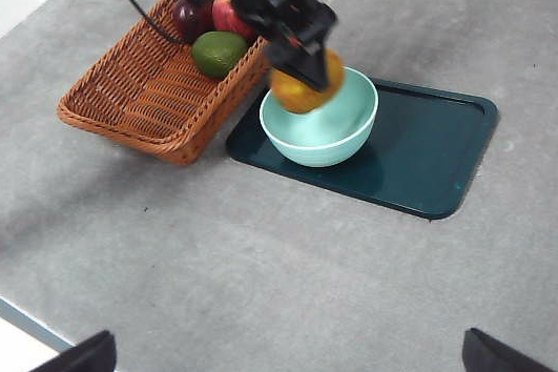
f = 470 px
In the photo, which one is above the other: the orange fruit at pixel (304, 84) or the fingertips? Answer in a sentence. The orange fruit at pixel (304, 84) appears above the fingertips in the photo.
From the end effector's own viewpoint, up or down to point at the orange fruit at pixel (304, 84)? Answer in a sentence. The gripper, to aim squarely at the orange fruit at pixel (304, 84), must move in the image up.
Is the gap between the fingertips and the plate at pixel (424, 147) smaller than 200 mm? No
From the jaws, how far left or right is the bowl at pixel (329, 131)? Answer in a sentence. The arm's lateral step to align the jaws with the bowl at pixel (329, 131) is 44 mm right.
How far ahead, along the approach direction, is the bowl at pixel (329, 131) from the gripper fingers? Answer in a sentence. The approach depth from the fingertips to the bowl at pixel (329, 131) is about 417 mm.
